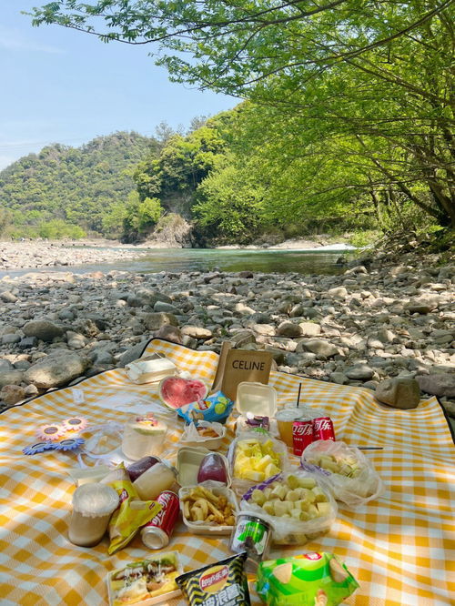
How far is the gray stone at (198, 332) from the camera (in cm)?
435.2
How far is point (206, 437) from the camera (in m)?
2.082
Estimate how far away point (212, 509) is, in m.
1.547
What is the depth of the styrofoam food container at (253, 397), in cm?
249.6
